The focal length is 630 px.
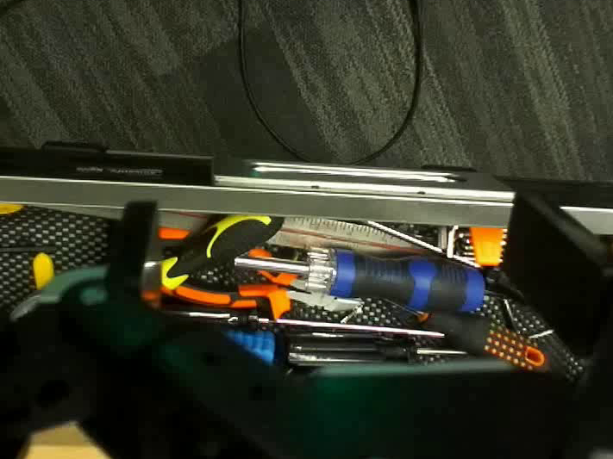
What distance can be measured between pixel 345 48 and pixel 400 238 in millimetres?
1010

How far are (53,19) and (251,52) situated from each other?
44.6cm

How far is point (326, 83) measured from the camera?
1472 mm

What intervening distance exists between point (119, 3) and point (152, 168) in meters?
1.05

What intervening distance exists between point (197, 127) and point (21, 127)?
1.328 feet

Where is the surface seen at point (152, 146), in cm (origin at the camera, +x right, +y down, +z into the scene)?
(-36.4, -19.5, 145.6)

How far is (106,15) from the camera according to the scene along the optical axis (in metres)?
1.36

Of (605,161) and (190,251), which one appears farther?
(605,161)

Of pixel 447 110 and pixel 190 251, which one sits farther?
pixel 447 110

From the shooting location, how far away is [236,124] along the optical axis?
1.47m

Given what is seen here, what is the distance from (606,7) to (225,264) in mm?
1377

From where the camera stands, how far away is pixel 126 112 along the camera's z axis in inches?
56.12

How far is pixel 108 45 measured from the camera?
1379mm

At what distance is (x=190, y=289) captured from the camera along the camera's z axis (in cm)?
51.6

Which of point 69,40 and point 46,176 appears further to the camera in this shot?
point 69,40

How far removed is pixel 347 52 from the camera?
1.46m

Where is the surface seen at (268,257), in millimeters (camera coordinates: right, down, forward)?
(-32, 22, 517)

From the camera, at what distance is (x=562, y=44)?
5.034ft

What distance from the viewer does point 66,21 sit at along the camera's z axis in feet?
4.44

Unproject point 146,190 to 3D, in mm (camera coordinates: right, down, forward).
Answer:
(-113, -27, 439)

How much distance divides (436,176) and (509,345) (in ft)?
0.60
